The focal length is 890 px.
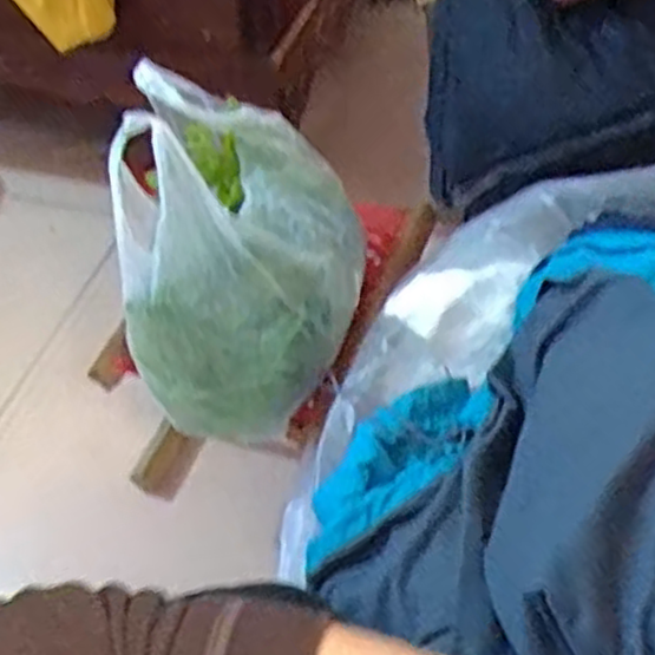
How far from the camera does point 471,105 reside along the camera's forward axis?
107.2 cm

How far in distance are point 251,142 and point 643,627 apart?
0.53 metres

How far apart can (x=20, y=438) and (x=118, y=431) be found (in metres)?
0.12

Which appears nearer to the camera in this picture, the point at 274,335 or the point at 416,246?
the point at 274,335

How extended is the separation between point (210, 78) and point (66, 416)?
18.99 inches

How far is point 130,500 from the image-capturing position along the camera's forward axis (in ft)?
3.34

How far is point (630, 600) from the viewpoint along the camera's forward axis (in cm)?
52.0

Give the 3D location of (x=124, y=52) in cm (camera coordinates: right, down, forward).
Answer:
(-26.2, -35.4, 115.1)

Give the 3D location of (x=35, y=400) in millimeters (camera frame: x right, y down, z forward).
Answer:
(-347, 87, 1055)

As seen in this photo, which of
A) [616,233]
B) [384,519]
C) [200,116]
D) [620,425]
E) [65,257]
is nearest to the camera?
[620,425]

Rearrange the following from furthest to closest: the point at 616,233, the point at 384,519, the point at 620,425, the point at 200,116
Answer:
1. the point at 200,116
2. the point at 616,233
3. the point at 384,519
4. the point at 620,425

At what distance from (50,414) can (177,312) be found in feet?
1.33

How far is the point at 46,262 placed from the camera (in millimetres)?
1320

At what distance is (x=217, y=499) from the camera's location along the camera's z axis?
1.03 m

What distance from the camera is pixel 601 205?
30.63 inches

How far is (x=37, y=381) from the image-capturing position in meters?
1.07

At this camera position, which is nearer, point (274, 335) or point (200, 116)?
point (274, 335)

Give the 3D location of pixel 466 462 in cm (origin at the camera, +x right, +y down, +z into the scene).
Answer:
(10.2, 9.9, 65.8)

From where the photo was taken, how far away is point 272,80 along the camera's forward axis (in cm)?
117.8

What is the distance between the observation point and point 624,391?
1.872ft

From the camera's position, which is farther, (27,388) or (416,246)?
(27,388)

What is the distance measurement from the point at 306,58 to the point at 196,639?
0.99 metres

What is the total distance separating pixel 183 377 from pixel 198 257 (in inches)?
4.00
